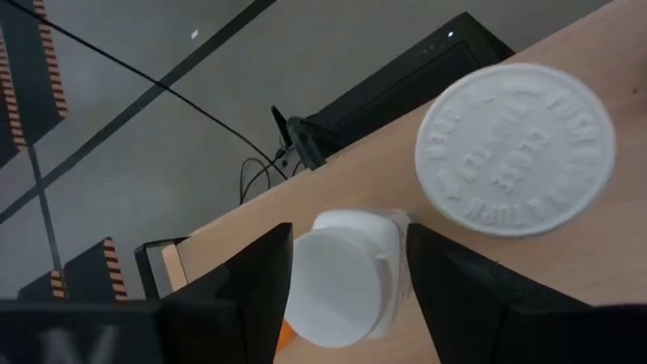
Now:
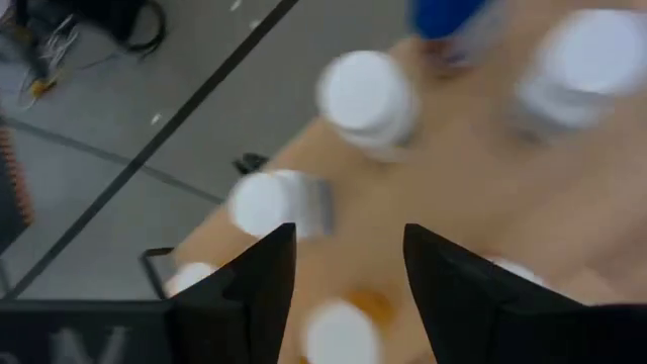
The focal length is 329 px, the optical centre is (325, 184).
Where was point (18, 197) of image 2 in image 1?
[52, 90]
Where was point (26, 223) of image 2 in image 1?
[61, 117]
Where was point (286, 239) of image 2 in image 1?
on the gripper
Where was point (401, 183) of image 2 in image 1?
[544, 256]
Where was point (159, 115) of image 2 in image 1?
[197, 32]
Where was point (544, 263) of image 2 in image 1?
out of view
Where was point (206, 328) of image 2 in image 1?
on the gripper
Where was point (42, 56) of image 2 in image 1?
out of view
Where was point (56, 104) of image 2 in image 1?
out of view
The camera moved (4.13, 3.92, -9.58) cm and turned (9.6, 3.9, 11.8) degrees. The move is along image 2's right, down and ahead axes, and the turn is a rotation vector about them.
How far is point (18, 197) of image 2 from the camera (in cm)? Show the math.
In image 1: (52, 90)
Lens distortion: small
With the camera's turn undone = (52, 90) rotated by (-9.6, -3.9, -11.8) degrees = (9, 205)
Shift in x = 9 − 18 = -9 px, too small to triangulate
Depth by eye ≈ 209.2 cm
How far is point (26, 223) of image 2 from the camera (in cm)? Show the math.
In image 1: (61, 117)
Lens distortion: small
With the camera's turn undone = (61, 117) rotated by (-9.6, -3.9, -11.8) degrees = (21, 231)
Shift in y = 231 − 223 = 8 px, too small to triangulate
Depth by eye ≈ 203.4 cm
